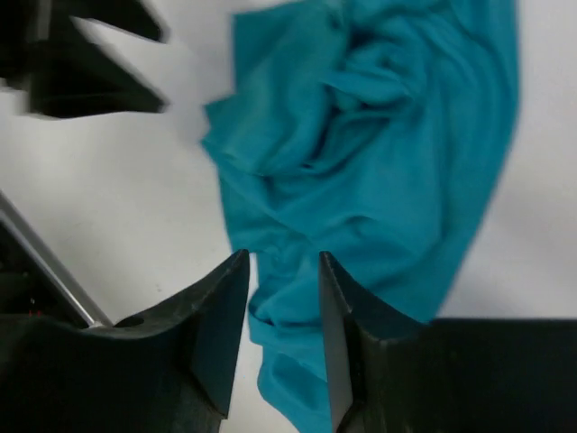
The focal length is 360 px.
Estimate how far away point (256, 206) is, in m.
0.32
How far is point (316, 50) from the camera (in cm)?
26.2
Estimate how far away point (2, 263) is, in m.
0.44
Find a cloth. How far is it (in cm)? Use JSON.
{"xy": [359, 140], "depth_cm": 26.4}
